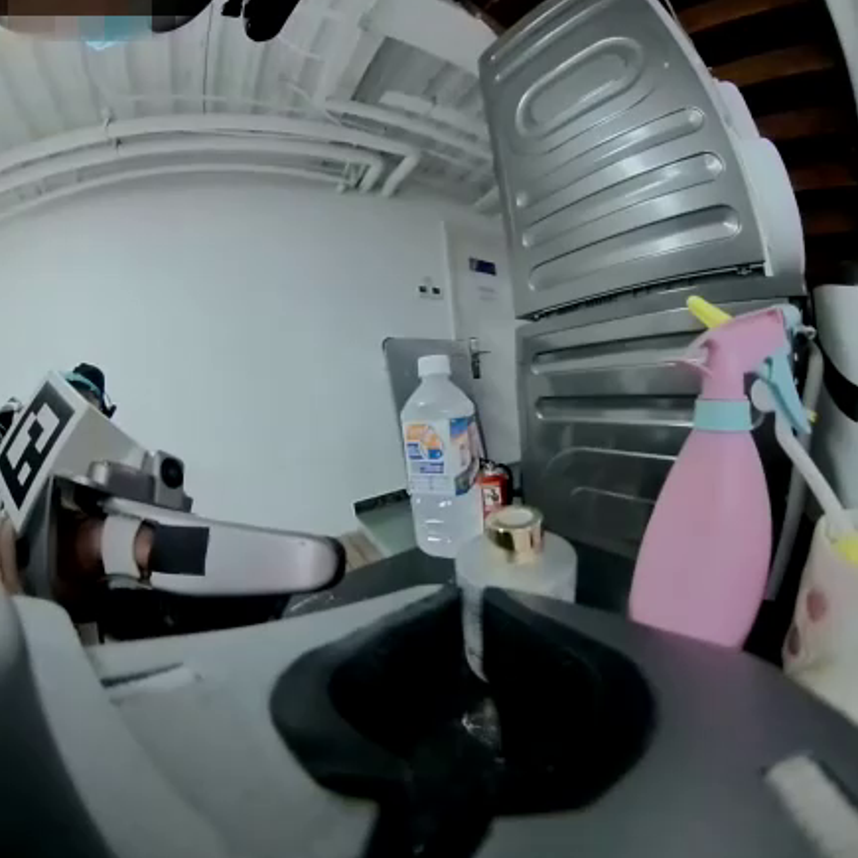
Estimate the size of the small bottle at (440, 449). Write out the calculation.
Actual size ≈ 20.0 cm
Edge pixels: (432, 355), (450, 557)
Size in the image = √((450 − 432)² + (557 − 355)²) = 203 px
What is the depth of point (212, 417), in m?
1.309
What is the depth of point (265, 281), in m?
1.413
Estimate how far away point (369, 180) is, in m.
1.586
